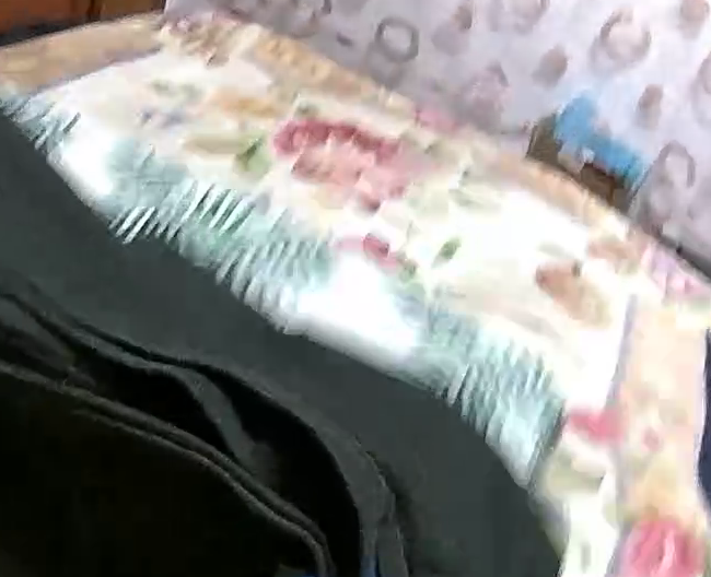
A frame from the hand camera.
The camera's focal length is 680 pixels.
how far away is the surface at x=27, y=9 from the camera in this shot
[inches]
Somewhere near 50.6 inches.
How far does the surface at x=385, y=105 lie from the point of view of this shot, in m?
The surface at x=385, y=105 sits about 1.506 meters away.
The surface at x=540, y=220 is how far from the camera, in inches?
51.8 inches or so.
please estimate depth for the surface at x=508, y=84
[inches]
78.3 inches, roughly.
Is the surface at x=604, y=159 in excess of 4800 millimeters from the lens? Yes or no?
No
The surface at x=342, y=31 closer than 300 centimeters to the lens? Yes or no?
Yes
